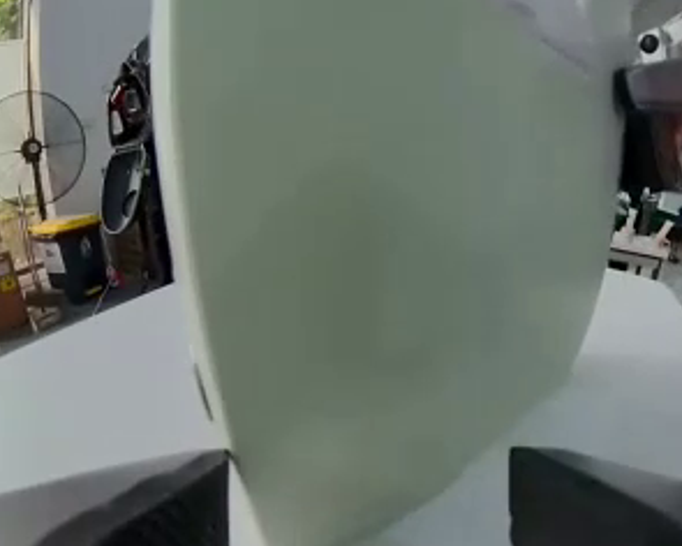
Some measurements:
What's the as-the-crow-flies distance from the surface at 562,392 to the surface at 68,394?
14.5 in

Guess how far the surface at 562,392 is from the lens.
8.5 in

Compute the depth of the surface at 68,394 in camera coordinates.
8.7 in

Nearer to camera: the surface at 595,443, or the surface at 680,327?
The surface at 595,443

